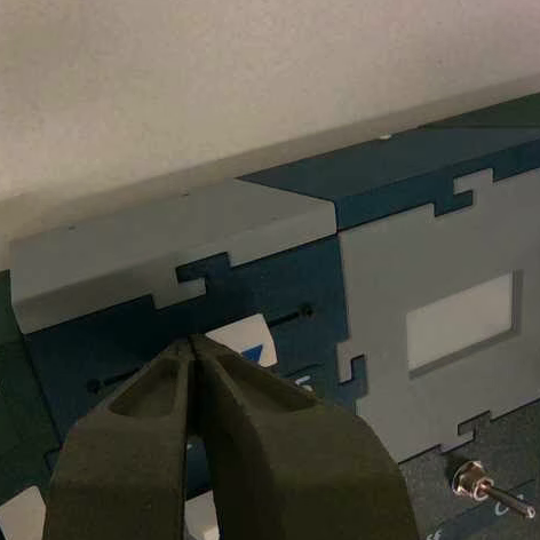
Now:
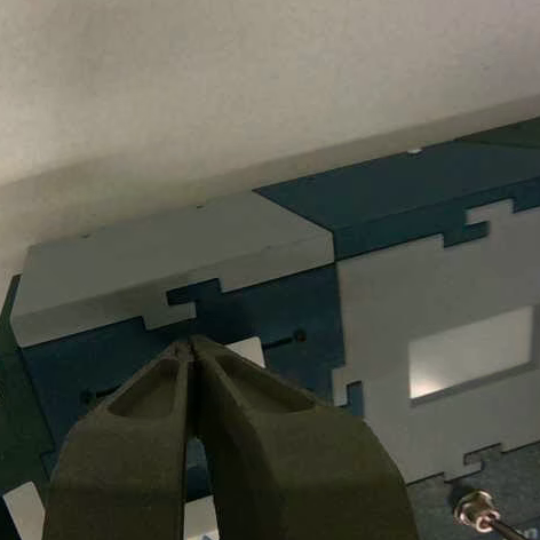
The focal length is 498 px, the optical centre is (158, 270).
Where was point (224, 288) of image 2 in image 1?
[233, 262]
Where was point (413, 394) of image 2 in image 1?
[412, 365]
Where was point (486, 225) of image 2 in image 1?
[471, 194]
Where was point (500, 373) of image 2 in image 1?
[487, 341]
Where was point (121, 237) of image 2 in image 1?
[111, 225]
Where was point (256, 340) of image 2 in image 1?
[262, 318]
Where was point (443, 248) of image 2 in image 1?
[434, 217]
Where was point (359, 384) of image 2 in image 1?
[362, 358]
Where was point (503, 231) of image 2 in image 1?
[485, 200]
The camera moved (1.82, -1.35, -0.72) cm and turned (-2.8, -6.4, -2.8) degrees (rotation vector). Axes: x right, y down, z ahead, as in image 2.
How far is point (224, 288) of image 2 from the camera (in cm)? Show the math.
In image 1: (233, 262)
Lens distortion: small
Corrected for the turn = (233, 262) rotated by (2.8, 6.4, 2.8) degrees = (292, 242)
Shift in x = 292 − 224 = 68 px
Pixels from centre = 292 − 158 = 134 px
Depth = (focal length × move right − pixels from centre × move ahead) / shift = (498 × 1.82 − 134 × (-0.72)) / 68 = (906.36 − (-96.48)) / 68 = 1002.84 / 68 = 14.7 cm
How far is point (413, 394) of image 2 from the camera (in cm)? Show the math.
In image 1: (412, 365)
Lens distortion: small
Corrected for the turn = (412, 365) rotated by (2.8, 6.4, 2.8) degrees = (479, 360)
Shift in x = 479 − 413 = 66 px
Pixels from centre = 479 − 158 = 321 px
Depth = (focal length × move right − pixels from centre × move ahead) / shift = (498 × 1.82 − 321 × (-0.72)) / 66 = (906.36 − (-231.12)) / 66 = 1137.48 / 66 = 17.2 cm
